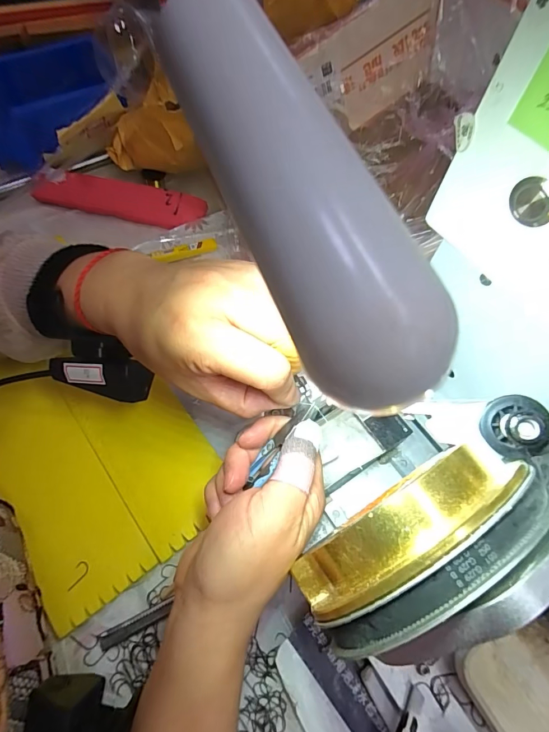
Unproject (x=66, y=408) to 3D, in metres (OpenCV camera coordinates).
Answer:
(-0.184, 0.037, 0.352)

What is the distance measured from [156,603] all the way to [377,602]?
21.9 centimetres

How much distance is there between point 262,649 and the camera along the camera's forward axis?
0.29 m

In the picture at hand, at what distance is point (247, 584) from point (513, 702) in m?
0.21

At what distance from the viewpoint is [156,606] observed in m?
0.29

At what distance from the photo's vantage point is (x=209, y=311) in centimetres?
17.5

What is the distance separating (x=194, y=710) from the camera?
18.3 cm

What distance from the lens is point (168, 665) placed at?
0.19 m

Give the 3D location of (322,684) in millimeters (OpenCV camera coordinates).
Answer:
(33, 221, 276)

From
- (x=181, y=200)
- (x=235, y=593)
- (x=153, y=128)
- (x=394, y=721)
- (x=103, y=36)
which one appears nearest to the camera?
(x=235, y=593)

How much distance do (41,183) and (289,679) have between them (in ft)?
1.84

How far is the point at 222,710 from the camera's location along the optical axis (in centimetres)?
18.5

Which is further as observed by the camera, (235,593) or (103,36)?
(103,36)

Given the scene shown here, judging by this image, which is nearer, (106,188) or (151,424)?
(151,424)

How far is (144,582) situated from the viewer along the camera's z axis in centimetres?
30.3

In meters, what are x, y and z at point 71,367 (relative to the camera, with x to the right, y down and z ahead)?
(-0.143, 0.001, 0.279)

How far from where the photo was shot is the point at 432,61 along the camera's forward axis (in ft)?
1.12

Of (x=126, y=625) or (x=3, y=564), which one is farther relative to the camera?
(x=126, y=625)

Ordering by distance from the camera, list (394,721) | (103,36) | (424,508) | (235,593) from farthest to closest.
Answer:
(103,36) > (394,721) > (235,593) > (424,508)

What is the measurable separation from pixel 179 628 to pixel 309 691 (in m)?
0.14

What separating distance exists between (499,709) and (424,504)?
0.21 m

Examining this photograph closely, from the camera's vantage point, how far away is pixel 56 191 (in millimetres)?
475

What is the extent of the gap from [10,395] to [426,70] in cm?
45.9
